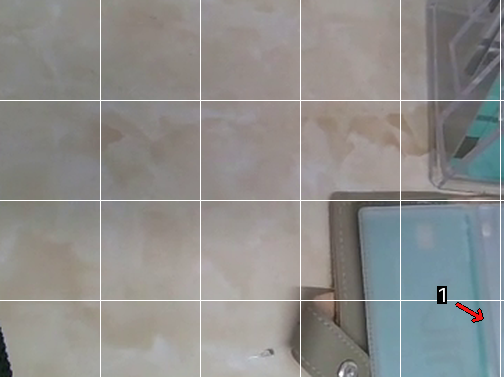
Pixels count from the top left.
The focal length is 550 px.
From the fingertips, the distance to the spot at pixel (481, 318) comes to 180 mm.
